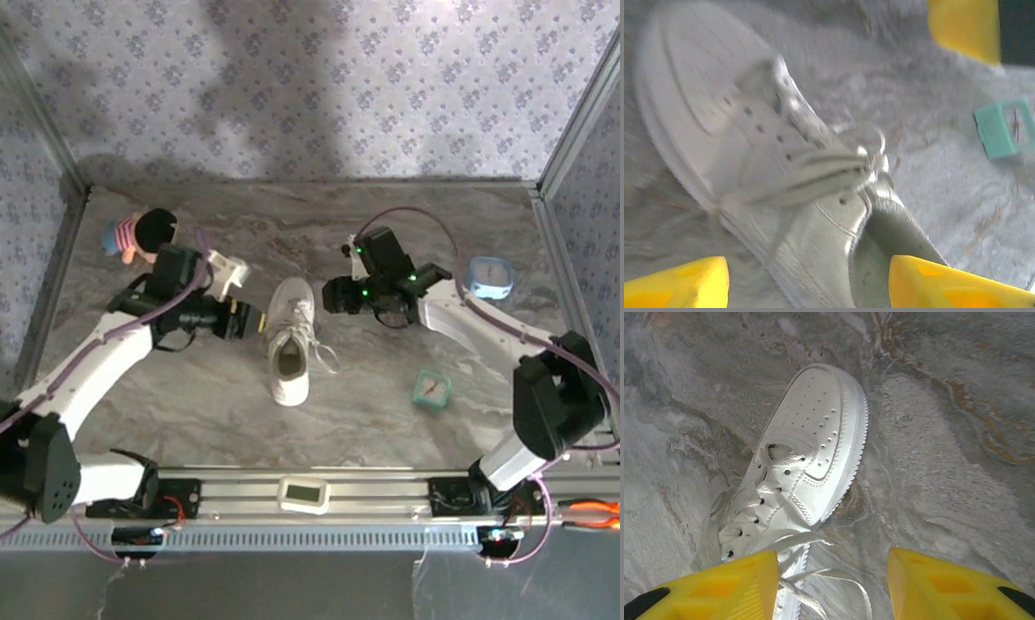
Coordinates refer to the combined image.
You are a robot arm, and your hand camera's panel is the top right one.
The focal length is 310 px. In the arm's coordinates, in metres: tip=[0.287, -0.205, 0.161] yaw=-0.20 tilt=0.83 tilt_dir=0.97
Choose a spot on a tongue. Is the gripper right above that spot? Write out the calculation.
Tongue: pixel (860, 159)
Spot straight below the gripper: (729, 261)
Error right in the image ~ 0.047 m
Error up in the image ~ 0.052 m
Image right, in the arm's axes = (cos(yaw), sin(yaw)) = (cos(-0.20), sin(-0.20)) = (0.980, -0.199)
Image up, in the arm's axes = (-sin(yaw), cos(yaw)) = (0.199, 0.980)
Move = error right * image right + error up * image up = 0.047 * (0.980, -0.199) + 0.052 * (0.199, 0.980) = (0.056, 0.042) m
Target = tip + move = (0.287, -0.205) + (0.056, 0.042) = (0.343, -0.163) m
Length of the move = sqrt(0.056**2 + 0.042**2) = 0.070 m
Lined up (within 0.02 m)? 0.070 >= 0.02, so no
